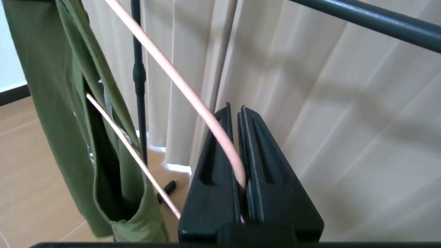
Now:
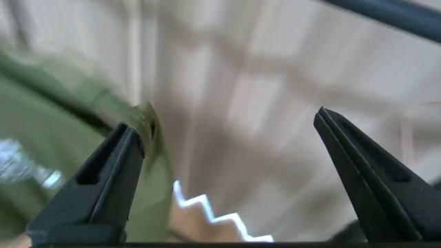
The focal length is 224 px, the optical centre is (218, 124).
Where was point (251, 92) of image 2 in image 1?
[318, 118]
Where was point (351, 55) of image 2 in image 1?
[434, 92]
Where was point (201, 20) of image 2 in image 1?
[280, 49]
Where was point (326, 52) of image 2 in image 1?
[406, 87]
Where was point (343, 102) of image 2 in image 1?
[420, 139]
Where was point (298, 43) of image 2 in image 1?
[375, 76]
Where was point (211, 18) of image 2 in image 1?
[290, 48]
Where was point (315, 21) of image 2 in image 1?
[396, 57]
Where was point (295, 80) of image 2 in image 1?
[366, 112]
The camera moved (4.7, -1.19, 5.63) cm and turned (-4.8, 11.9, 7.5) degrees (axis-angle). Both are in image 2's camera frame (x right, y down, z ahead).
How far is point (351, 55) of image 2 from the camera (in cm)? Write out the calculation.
Same point in image 1: (434, 92)
Lens distortion: too large to triangulate
Depth by eye ≈ 43.7 cm
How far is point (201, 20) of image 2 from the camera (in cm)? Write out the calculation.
Same point in image 1: (280, 49)
Lens distortion: small
With the camera's turn undone = (280, 49) rotated by (4.8, -11.9, -7.5) degrees = (222, 26)
Parallax in x = 222 - 201 = 21 px
Pixels from centre = 222 - 218 = 4 px
Depth = (focal length × move right - pixels from centre × move ahead) / parallax = (224 × 4.7 - 4 × 5.63) / 21 = (1052.8 - 22.52) / 21 = 1030.28 / 21 = 49.1 cm
